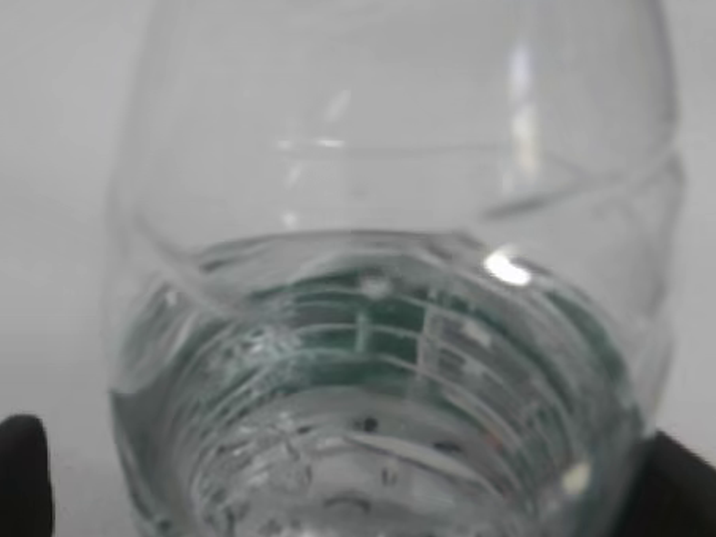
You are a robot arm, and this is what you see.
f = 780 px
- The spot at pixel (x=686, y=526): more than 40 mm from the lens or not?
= yes
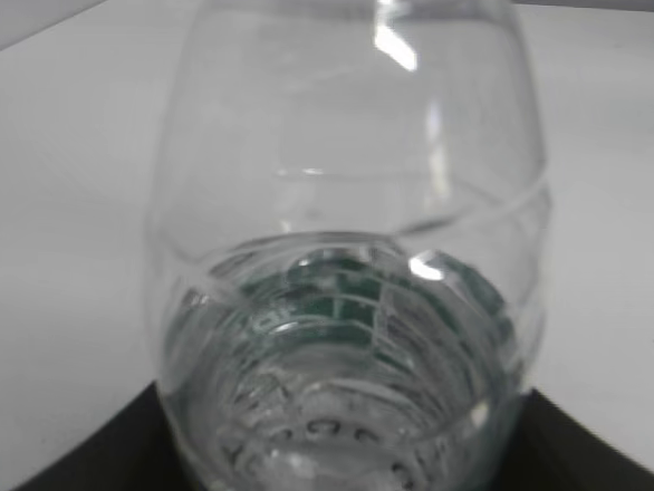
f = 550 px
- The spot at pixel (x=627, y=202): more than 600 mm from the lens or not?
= no
